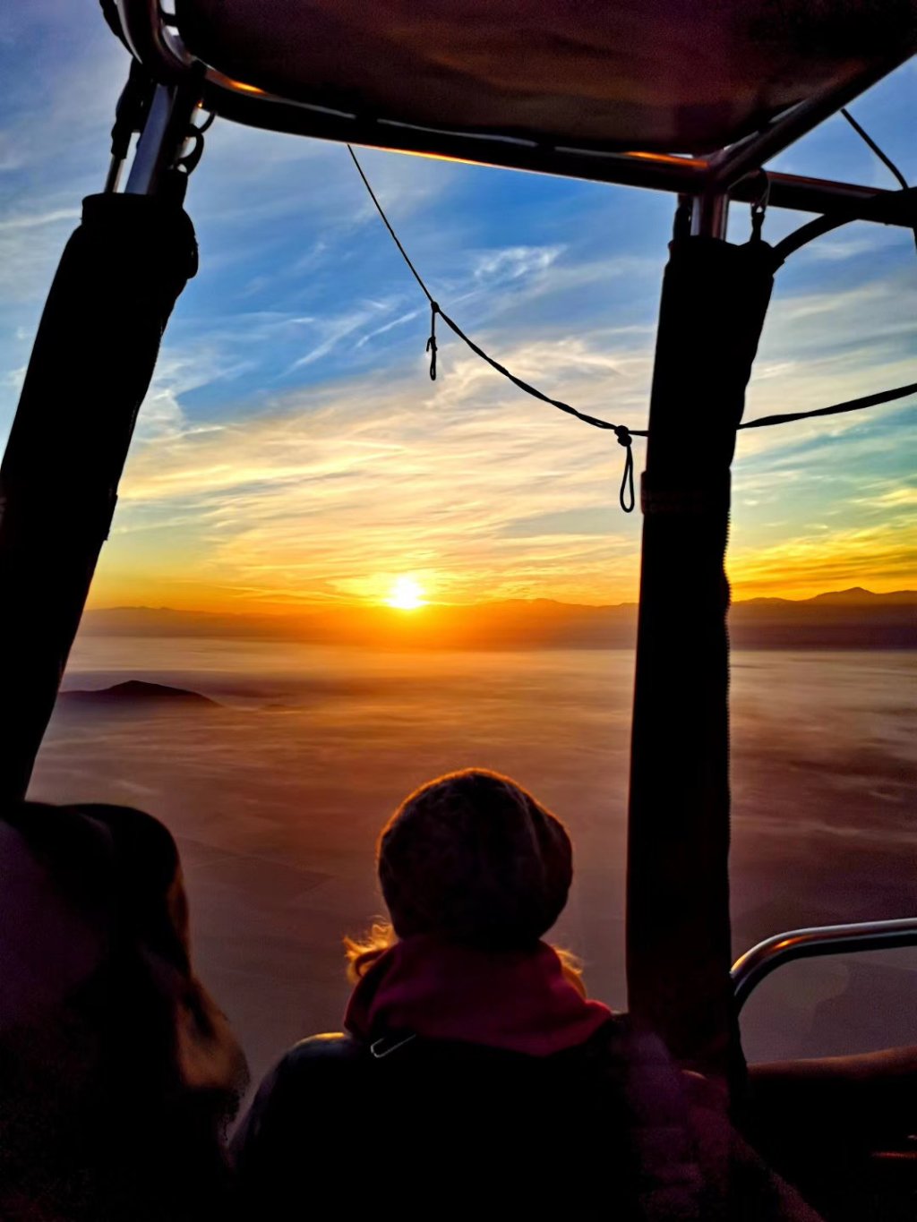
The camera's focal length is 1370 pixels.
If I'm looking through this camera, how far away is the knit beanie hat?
1.32 m
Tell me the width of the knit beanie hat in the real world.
0.19 m
